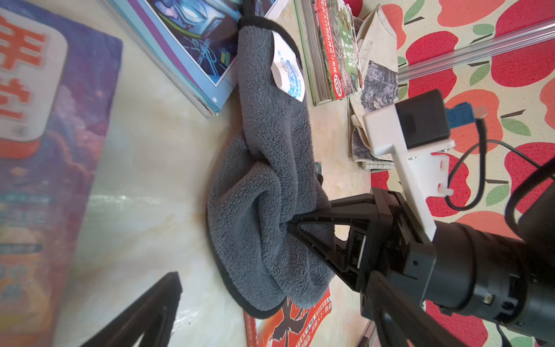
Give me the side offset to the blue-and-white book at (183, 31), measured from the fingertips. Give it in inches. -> About 2.6in to the left, I think.
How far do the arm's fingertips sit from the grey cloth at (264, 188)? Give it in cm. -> Distance is 6.1cm.
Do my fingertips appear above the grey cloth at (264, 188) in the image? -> No.
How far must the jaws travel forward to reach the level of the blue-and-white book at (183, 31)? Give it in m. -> Approximately 0.105m.
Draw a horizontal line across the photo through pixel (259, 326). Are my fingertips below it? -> No.
